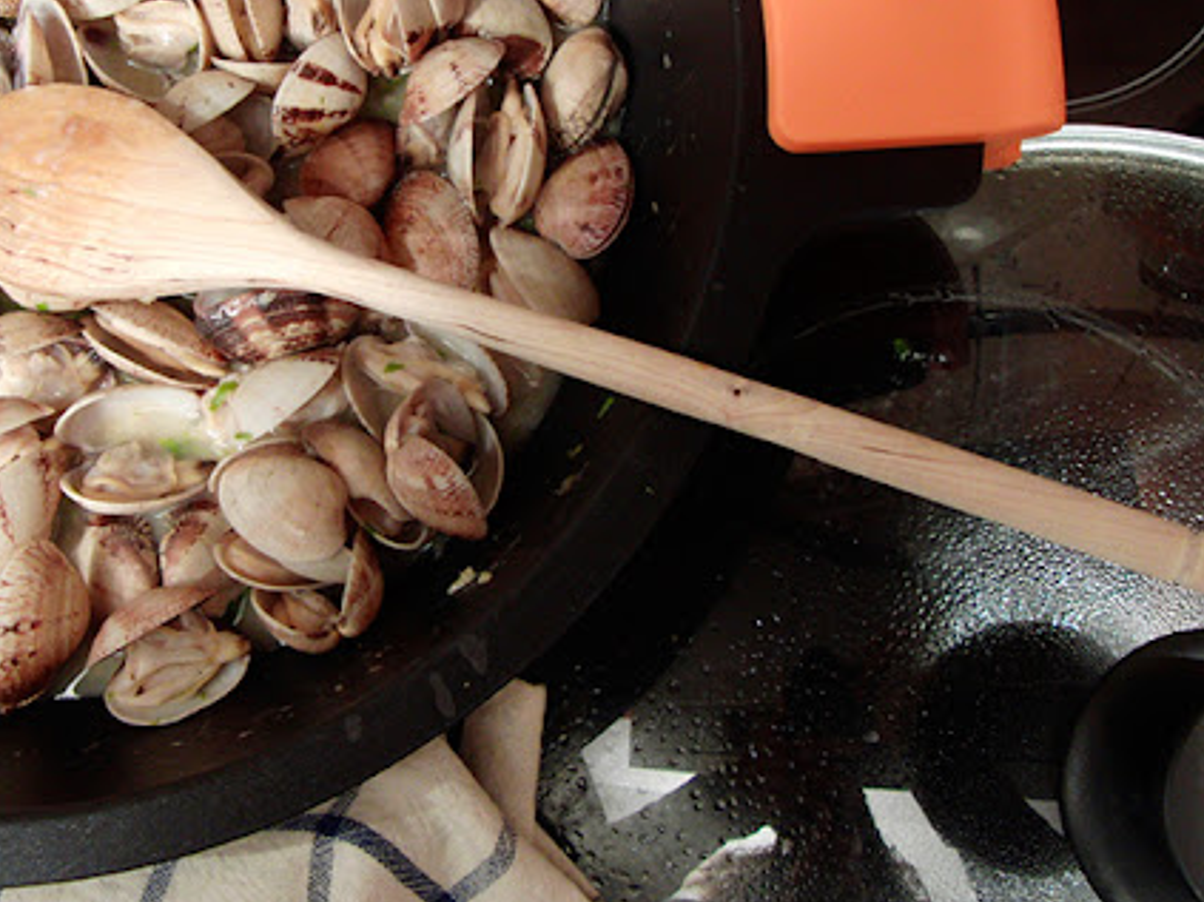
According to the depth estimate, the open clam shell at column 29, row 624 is 13.5 in from the camera.
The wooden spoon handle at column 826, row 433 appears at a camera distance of 11.6 in.
